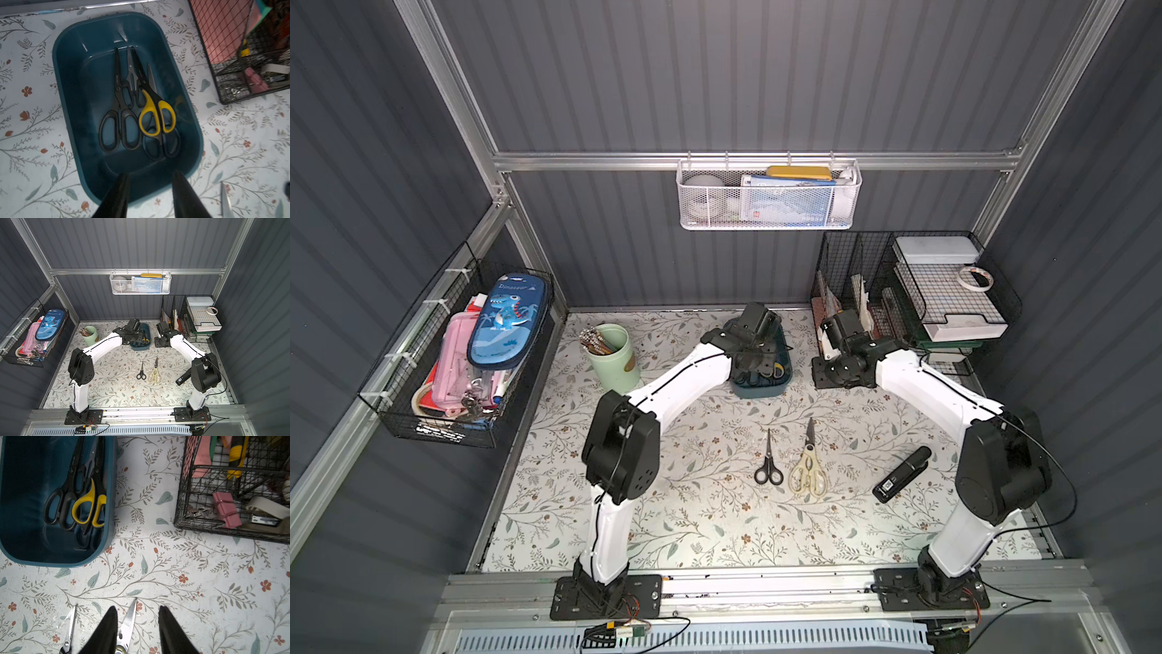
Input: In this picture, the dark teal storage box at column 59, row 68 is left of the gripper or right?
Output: left
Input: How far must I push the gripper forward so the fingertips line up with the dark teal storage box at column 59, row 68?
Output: approximately 11.5 cm
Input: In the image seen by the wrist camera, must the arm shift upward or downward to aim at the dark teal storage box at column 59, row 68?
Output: up
